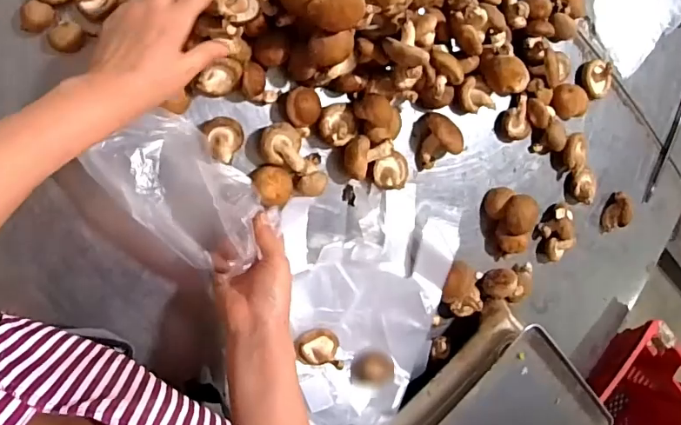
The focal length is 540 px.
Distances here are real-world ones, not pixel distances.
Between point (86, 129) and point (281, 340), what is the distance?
267 millimetres

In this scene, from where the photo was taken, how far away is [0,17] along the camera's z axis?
1.546 feet

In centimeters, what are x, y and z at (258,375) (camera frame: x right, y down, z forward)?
(-7.1, 15.5, 48.3)

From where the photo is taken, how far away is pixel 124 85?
38.0cm

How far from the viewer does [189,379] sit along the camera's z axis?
2.015 ft

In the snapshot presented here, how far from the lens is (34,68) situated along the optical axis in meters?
0.499

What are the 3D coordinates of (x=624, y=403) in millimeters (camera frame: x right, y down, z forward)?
(762, 518, 1192)

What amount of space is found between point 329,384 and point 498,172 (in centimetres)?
35.1

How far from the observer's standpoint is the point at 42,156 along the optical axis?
35.4cm

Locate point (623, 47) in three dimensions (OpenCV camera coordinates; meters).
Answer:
(0.472, -0.233, 0.747)

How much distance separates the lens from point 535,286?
76.1cm

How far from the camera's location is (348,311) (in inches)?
26.11

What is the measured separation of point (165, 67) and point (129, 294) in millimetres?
290

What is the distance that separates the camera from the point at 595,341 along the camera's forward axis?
0.838m

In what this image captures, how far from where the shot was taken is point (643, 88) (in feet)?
2.585
